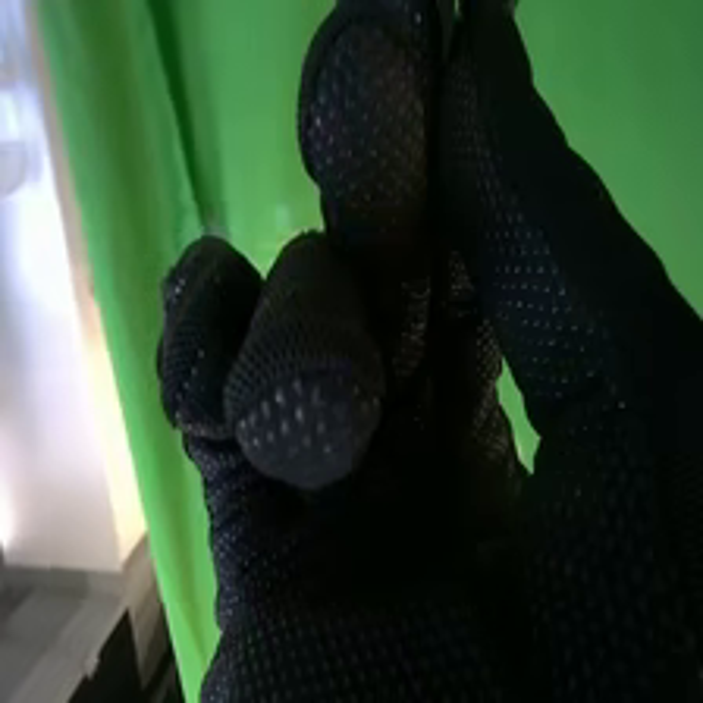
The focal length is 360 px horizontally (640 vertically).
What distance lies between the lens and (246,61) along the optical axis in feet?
2.334

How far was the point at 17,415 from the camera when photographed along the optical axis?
271.8cm

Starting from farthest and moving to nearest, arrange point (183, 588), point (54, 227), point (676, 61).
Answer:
point (54, 227)
point (183, 588)
point (676, 61)

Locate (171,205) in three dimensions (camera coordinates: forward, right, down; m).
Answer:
(0.825, -0.430, -0.188)

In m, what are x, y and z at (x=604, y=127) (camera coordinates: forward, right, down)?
(0.621, 0.440, -0.220)

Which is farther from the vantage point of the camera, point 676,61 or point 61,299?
point 61,299

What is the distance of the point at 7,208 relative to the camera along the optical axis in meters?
2.471

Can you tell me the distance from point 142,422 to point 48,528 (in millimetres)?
2867

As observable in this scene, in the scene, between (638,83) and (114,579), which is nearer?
(638,83)

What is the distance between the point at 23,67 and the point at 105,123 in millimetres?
2409

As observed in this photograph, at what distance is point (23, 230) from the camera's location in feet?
8.205

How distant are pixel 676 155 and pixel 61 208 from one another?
3.275 m

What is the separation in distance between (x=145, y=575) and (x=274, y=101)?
3.335 metres

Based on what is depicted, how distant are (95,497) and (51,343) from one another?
739 mm

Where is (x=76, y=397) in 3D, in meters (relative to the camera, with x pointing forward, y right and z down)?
(2.688, -2.128, 0.210)

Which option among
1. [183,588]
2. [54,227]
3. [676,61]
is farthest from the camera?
[54,227]

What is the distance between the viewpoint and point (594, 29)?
60.9 centimetres

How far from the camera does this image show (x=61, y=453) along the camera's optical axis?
275.7cm

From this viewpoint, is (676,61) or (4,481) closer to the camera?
(676,61)

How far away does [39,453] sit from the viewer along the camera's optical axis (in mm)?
2762

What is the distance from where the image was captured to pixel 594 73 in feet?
2.023

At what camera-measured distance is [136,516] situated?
308.1 centimetres

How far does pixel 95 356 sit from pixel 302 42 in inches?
111.28
